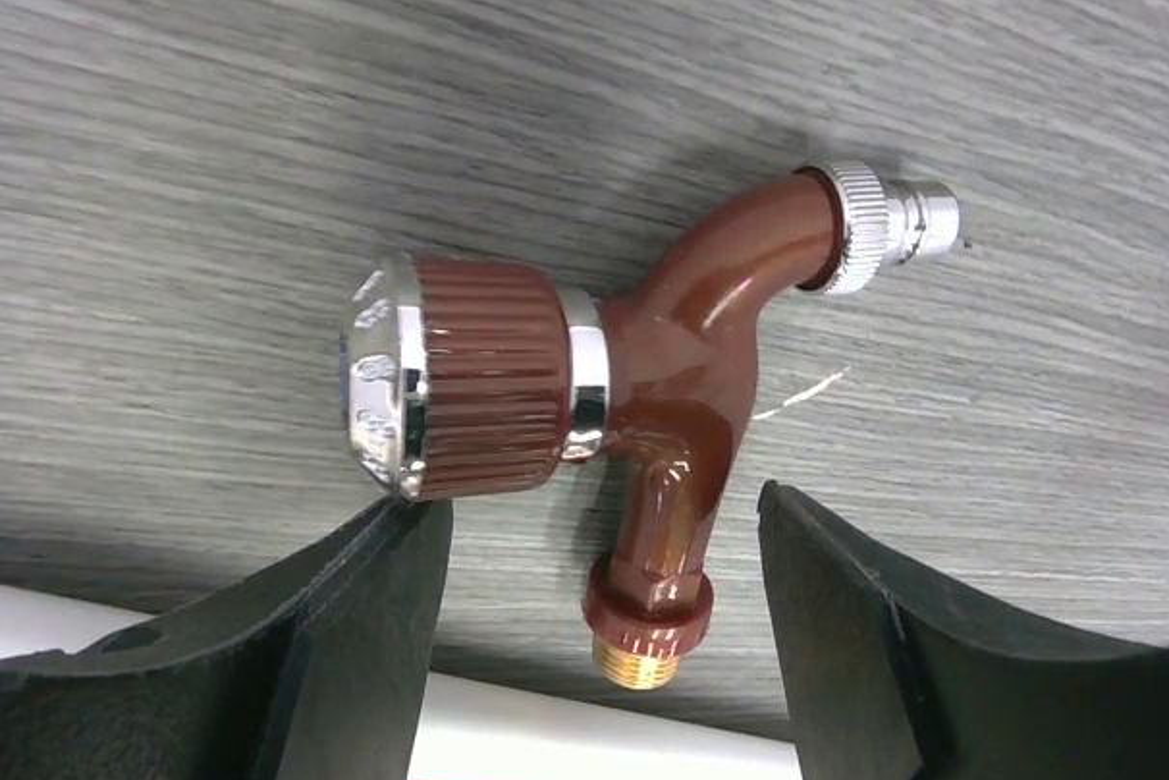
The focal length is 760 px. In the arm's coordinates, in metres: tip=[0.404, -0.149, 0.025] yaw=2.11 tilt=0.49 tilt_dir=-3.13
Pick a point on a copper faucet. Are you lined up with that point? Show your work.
Copper faucet: pixel (490, 375)
Where the gripper would land: (589, 469)
Gap right in the picture ≈ -0.022 m
Gap up in the picture ≈ 0.039 m
Picture right, in the arm's axes = (cos(yaw), sin(yaw)) = (cos(2.11), sin(2.11)) = (-0.513, 0.858)
Picture up, in the arm's axes = (-sin(yaw), cos(yaw)) = (-0.858, -0.513)
Move = gap right × picture right + gap up × picture up = -0.022 × (-0.513, 0.858) + 0.039 × (-0.858, -0.513) = (-0.022, -0.039) m
Goal = tip + move = (0.404, -0.149) + (-0.022, -0.039) = (0.382, -0.188) m
Distance to move = √((-0.022)² + (-0.039)²) = 0.045 m
Lined up (within 0.02 m)? 0.045 ≥ 0.02, so no
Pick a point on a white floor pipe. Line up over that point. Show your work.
White floor pipe: pixel (494, 748)
Where the gripper would land: (589, 469)
Gap right in the picture ≈ -0.025 m
Gap up in the picture ≈ -0.058 m
Picture right, in the arm's axes = (cos(yaw), sin(yaw)) = (cos(2.11), sin(2.11)) = (-0.513, 0.858)
Picture up, in the arm's axes = (-sin(yaw), cos(yaw)) = (-0.858, -0.513)
Move = gap right × picture right + gap up × picture up = -0.025 × (-0.513, 0.858) + (-0.058) × (-0.858, -0.513) = (0.063, 0.008) m
Goal = tip + move = (0.404, -0.149) + (0.063, 0.008) = (0.467, -0.141) m
Distance to move = √(0.063² + 0.008²) = 0.064 m
Lined up before moving (within 0.02 m)? 0.064 ≥ 0.02, so no
